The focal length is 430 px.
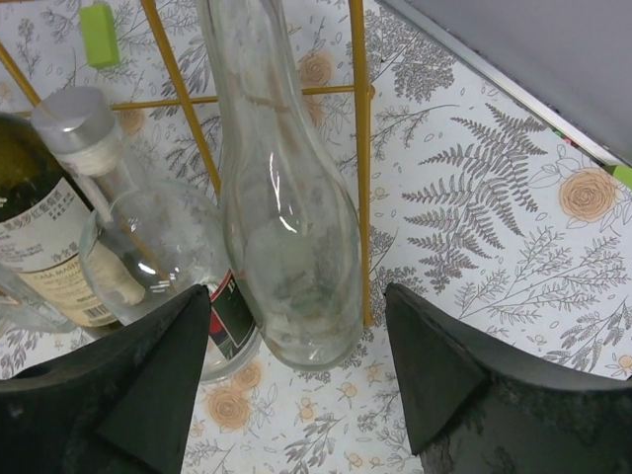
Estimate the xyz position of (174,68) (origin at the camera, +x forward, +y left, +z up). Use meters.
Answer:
(0.201, 0.068, 0.080)

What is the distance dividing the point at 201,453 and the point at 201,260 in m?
0.267

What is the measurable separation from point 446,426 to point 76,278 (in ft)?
0.902

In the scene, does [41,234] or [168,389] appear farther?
[41,234]

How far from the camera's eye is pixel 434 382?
0.096 meters

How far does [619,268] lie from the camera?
0.342m

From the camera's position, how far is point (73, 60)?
1.292 feet

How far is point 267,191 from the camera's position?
203 millimetres

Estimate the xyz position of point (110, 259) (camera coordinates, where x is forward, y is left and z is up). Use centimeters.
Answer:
(23.9, 11.8, -1.3)

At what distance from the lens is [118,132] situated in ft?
0.663

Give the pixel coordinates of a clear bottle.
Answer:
(291, 227)

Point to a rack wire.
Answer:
(360, 148)

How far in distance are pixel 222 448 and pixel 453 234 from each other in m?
0.301

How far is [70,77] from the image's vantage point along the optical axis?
0.396 m

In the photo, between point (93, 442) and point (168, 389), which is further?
point (168, 389)

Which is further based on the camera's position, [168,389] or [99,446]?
[168,389]

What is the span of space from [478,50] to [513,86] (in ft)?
0.143

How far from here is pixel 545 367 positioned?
79 mm

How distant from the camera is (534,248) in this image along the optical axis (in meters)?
0.350
